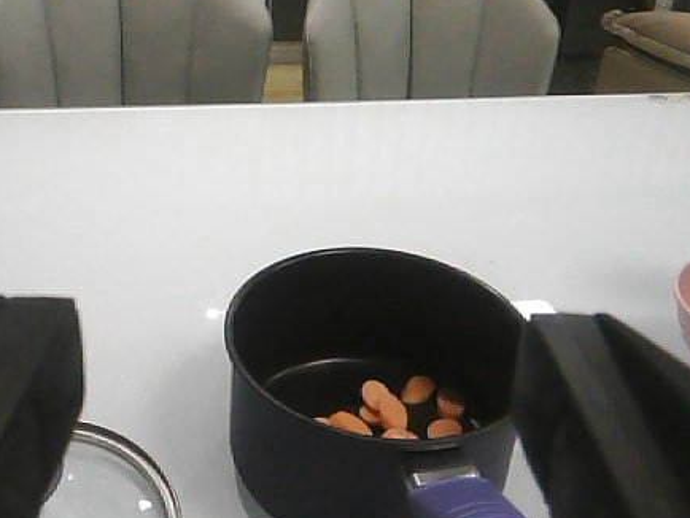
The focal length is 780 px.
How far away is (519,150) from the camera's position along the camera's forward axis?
0.906 metres

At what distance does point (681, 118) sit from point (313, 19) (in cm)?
59.5

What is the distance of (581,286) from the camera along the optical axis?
2.169 feet

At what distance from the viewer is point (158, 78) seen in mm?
1361

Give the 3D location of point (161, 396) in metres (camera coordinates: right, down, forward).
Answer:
(-0.116, 0.086, 0.498)

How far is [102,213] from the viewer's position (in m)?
0.693

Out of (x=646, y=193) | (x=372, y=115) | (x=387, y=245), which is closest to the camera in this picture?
(x=387, y=245)

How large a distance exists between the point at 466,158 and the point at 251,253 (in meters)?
0.320

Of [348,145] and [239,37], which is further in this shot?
[239,37]

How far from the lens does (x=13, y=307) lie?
10.0 centimetres

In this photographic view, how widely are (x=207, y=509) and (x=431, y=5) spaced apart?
3.910ft

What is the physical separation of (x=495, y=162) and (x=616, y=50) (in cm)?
120.5

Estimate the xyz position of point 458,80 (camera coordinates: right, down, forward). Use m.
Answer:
(0.216, -0.339, 1.466)

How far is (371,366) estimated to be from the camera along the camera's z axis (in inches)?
21.10

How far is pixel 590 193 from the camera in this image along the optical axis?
2.695 ft

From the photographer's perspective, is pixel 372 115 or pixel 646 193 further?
pixel 372 115

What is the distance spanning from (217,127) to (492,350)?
1.678ft

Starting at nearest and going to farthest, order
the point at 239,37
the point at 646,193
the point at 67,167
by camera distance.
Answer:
1. the point at 67,167
2. the point at 646,193
3. the point at 239,37

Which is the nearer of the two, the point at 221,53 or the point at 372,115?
the point at 372,115

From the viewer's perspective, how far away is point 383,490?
38.0 cm

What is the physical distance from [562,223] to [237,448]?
437 millimetres

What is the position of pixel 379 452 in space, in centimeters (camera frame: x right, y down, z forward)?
(1.5, 8.6, 36.6)

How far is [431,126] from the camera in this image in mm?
947
